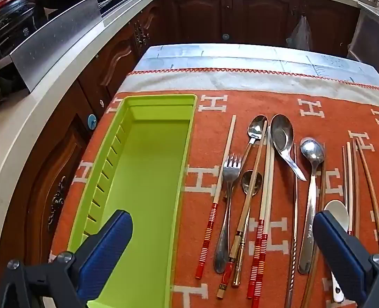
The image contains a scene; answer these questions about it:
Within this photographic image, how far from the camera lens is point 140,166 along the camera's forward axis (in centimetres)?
29.5

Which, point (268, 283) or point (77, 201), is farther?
point (77, 201)

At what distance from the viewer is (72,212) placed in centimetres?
26.4

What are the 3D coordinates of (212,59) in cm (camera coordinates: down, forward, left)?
(-21.8, 45.8, -4.8)

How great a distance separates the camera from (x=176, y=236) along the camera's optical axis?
0.701ft

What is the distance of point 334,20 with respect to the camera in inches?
32.07

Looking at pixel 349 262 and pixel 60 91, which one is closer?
pixel 349 262

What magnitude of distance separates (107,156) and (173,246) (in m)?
0.155

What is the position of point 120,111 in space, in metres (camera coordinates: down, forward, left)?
(-0.064, 0.311, 0.106)

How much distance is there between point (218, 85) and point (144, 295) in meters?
0.355

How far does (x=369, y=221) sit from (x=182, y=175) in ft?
0.829

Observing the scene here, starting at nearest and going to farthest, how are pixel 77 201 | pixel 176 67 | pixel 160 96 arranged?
1. pixel 77 201
2. pixel 160 96
3. pixel 176 67

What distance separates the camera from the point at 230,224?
23.3cm

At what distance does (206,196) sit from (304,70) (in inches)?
14.64

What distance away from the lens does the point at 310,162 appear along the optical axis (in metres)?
0.266

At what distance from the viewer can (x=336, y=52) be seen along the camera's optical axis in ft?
3.164

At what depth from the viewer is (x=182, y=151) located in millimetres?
302
